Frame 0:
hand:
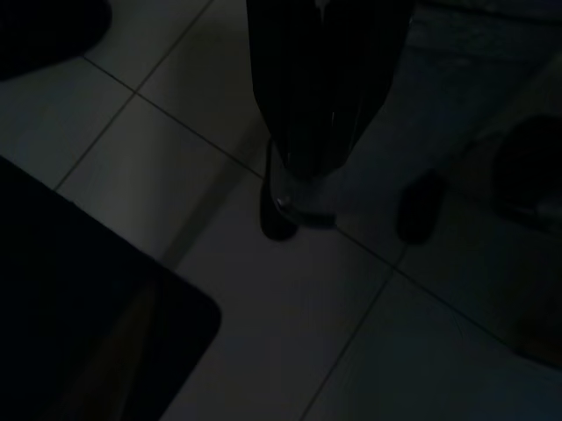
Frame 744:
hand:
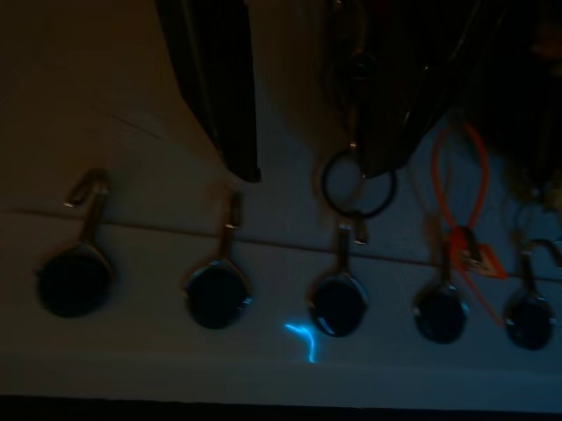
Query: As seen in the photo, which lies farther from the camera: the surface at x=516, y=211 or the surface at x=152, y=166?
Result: The surface at x=516, y=211.
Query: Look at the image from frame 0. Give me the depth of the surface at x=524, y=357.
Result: Approximately 0.630 m.
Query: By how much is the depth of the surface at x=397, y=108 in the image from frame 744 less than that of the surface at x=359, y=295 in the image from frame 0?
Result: 0.560 m.
